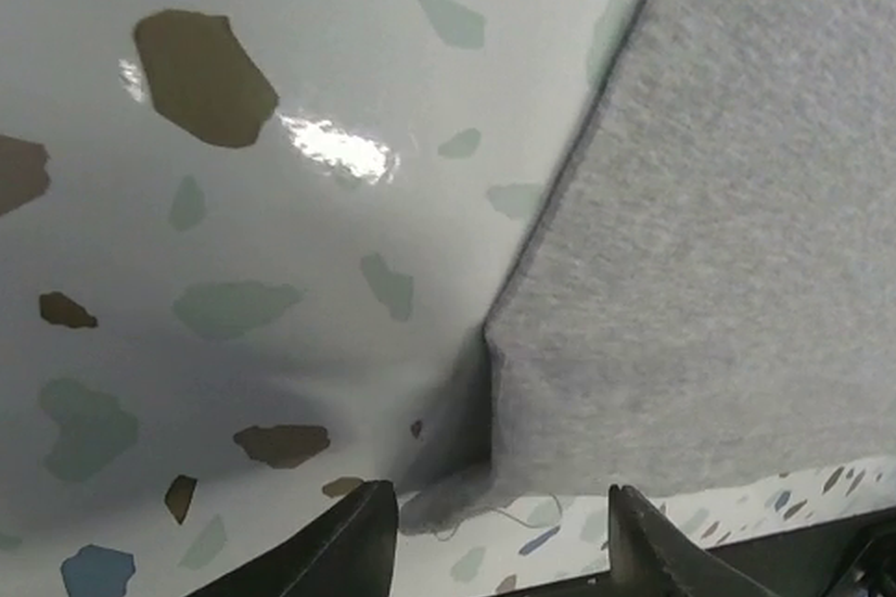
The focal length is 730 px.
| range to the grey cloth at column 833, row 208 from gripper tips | 15 cm |
